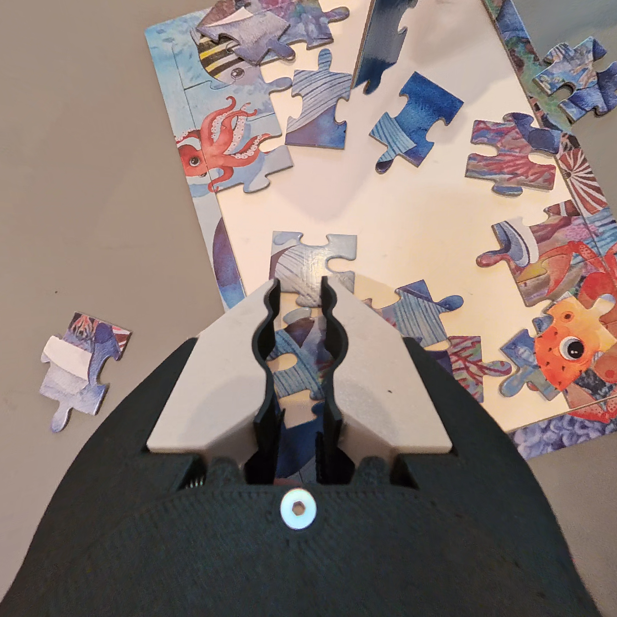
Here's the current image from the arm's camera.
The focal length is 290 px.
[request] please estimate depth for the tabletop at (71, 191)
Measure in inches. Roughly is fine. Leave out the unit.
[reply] 6
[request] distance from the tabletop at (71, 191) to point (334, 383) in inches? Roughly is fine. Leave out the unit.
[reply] 8
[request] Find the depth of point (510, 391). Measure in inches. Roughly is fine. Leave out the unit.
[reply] 6
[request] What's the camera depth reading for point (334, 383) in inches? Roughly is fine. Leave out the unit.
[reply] 3
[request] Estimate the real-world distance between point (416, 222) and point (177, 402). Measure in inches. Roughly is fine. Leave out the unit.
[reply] 6
